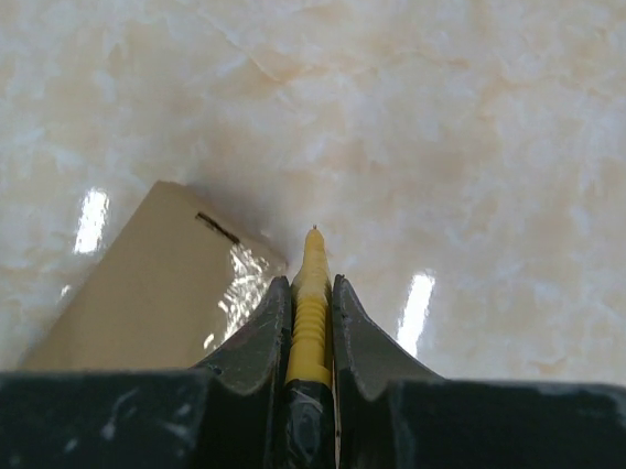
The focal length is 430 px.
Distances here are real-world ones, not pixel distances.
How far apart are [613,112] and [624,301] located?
0.14 meters

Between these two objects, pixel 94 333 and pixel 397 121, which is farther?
pixel 397 121

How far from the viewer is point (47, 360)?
282 mm

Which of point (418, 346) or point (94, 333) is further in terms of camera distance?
point (418, 346)

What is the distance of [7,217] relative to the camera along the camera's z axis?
305mm

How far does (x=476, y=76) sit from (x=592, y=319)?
0.20 m

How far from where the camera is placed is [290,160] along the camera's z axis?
0.30 metres

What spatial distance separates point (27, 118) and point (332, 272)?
23.8cm

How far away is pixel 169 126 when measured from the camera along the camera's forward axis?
303 millimetres

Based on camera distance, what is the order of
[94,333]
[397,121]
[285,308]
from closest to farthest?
[285,308], [94,333], [397,121]

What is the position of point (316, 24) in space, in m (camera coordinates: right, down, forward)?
(0.003, -0.148, 0.300)

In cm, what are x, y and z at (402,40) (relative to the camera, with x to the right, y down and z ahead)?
(6.4, -13.8, 30.1)

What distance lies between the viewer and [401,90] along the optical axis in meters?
0.30

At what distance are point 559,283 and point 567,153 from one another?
94 millimetres

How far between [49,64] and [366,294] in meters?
0.27

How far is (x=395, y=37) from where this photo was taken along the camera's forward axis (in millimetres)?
300

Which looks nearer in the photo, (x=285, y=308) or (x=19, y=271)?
(x=285, y=308)

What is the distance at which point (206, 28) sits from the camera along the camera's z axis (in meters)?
0.30

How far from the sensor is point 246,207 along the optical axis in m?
0.30

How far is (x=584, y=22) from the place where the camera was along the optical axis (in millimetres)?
300

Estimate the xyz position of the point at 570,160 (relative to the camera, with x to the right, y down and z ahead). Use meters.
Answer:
(0.186, -0.054, 0.302)

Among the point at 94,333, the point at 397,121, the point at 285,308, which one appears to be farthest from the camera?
the point at 397,121

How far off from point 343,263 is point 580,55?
228 millimetres
